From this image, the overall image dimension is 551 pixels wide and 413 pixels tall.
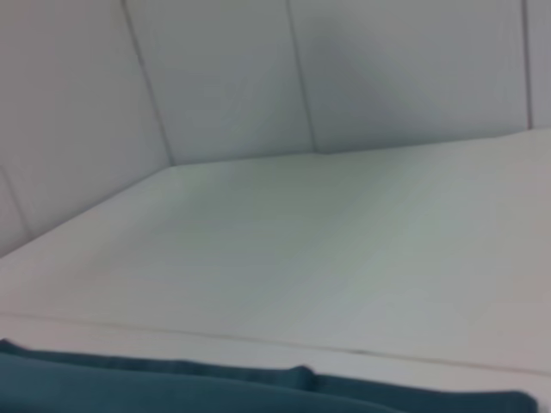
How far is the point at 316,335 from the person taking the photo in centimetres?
46.4

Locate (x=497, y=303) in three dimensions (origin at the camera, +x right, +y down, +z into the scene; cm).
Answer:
(18.3, 8.0, 44.7)

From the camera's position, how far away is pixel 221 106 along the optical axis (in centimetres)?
108.4

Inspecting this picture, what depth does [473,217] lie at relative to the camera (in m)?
0.614

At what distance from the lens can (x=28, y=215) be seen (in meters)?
0.950

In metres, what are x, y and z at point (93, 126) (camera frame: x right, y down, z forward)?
(-0.370, -0.163, 1.037)

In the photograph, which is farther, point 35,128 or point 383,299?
point 35,128

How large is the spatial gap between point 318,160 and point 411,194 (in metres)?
0.311

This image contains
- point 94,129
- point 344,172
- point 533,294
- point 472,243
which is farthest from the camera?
point 94,129

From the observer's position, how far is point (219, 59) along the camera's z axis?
103.8 cm

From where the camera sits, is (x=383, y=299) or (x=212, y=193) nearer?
(x=383, y=299)

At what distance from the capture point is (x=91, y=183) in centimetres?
105.0

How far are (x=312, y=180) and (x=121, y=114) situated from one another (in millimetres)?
456

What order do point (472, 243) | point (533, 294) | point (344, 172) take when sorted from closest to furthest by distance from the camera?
point (533, 294), point (472, 243), point (344, 172)

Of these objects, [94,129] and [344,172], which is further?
[94,129]

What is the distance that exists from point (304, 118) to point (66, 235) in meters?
0.488

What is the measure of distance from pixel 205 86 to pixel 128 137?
0.645 feet

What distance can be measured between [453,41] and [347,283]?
516mm

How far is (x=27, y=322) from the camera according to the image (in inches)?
25.04

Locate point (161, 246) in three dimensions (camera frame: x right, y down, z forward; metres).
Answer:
(-0.175, 0.055, 0.767)

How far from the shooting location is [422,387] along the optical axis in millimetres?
373

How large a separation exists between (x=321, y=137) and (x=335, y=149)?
0.036 metres

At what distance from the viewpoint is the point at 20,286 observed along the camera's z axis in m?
0.752
